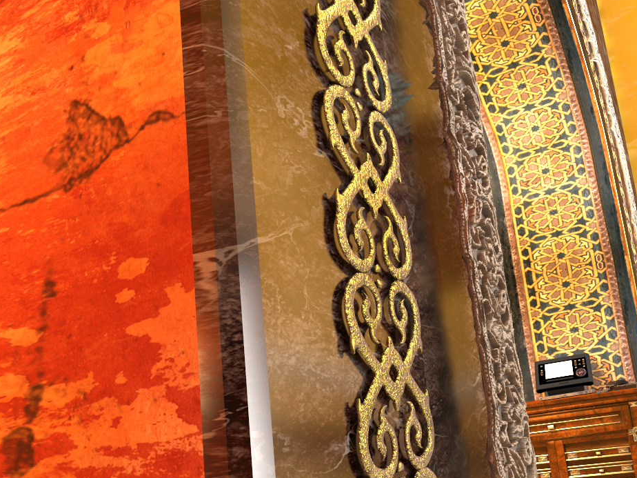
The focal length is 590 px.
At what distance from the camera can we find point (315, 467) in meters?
0.80

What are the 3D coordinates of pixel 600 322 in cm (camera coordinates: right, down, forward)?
(227, 67, 440)

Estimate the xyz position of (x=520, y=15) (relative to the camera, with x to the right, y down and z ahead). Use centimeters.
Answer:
(152, -175, 446)

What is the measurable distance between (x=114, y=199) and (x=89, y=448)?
0.34 m

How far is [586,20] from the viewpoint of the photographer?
433cm

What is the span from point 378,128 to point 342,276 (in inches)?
14.5

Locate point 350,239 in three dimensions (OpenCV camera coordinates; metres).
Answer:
(0.05, 0.00, 1.01)

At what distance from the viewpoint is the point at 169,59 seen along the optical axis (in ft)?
2.97

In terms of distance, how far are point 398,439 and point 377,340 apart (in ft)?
0.58

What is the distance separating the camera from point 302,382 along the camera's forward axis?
83 cm

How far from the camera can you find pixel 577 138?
15.6 feet

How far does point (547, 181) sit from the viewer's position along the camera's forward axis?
4.89m

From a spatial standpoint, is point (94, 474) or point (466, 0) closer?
point (94, 474)

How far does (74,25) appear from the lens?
41.5 inches

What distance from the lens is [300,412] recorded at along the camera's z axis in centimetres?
81

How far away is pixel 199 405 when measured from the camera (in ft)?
2.49

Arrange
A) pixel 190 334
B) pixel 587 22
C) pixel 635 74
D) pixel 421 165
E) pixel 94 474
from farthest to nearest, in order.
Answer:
pixel 635 74 > pixel 587 22 > pixel 421 165 > pixel 94 474 > pixel 190 334

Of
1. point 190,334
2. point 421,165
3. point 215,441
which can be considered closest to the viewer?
point 215,441

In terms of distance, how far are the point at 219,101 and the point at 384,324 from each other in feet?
1.48

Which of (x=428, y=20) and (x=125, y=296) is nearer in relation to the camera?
(x=125, y=296)

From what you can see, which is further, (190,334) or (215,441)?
(190,334)

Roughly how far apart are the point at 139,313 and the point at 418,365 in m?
0.51

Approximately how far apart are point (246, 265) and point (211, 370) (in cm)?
14
